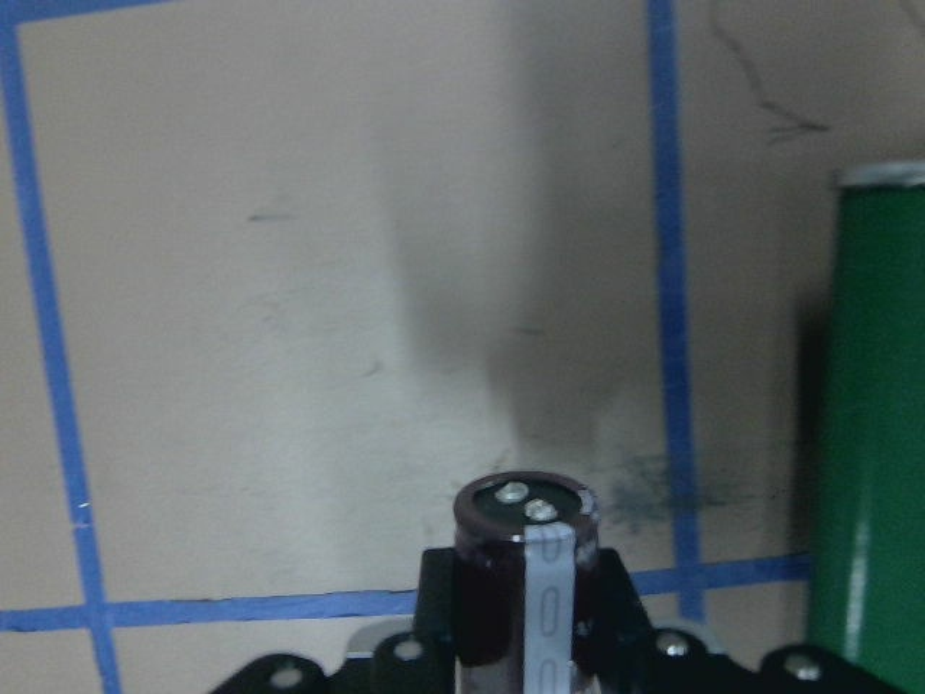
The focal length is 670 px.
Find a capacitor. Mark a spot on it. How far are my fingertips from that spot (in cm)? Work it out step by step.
Where the fingertips would meet: pixel (518, 589), depth ≈ 16.0 cm
Capacitor: pixel (525, 563), depth ≈ 13.1 cm
Forward = object depth − fingertip depth = 13.1 − 16.0 = -2.9 cm
Right of the fingertips ≈ -0.1 cm
Down from the fingertips ≈ -1.6 cm
Total distance = √(forward² + right² + down²) = √((-2.9)² + (-0.1)² + (-1.6)²) = 3.3 cm
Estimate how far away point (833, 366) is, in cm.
18.6
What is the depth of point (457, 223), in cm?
24.8
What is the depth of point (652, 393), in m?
0.25
